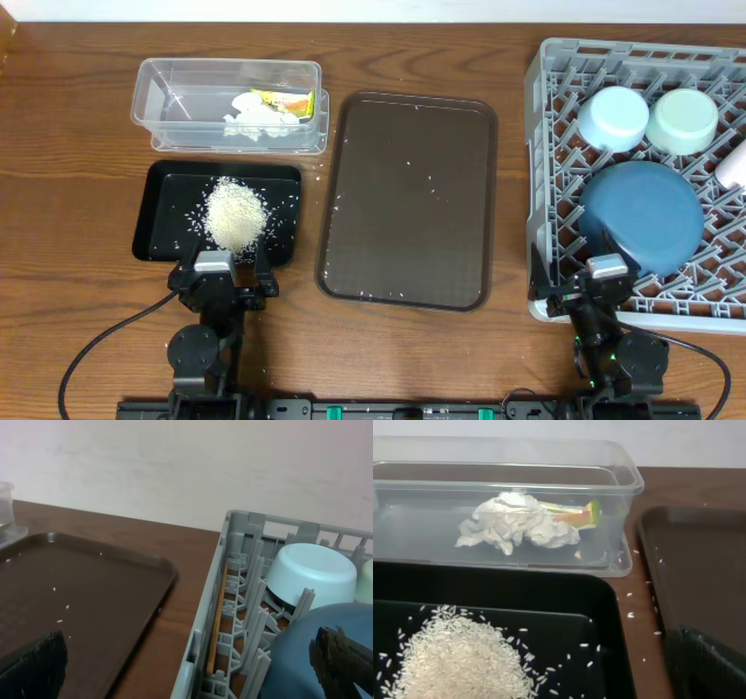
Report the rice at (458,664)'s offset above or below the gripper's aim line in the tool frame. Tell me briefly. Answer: Roughly 5.8 inches down.
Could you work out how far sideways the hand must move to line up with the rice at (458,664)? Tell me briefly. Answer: For the rice at (458,664): 1.7 inches to the left.
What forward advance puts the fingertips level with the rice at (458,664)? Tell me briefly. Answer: Around 4.8 inches forward.
